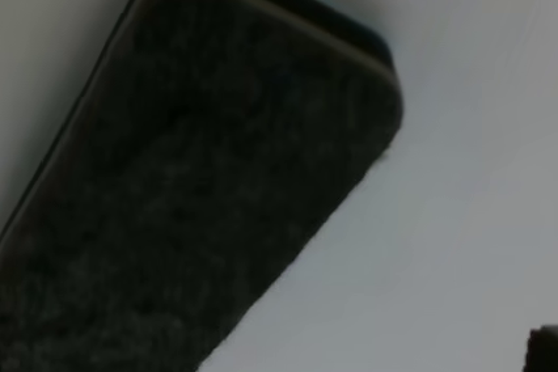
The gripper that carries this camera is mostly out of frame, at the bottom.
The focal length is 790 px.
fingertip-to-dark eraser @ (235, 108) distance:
0.04 m.
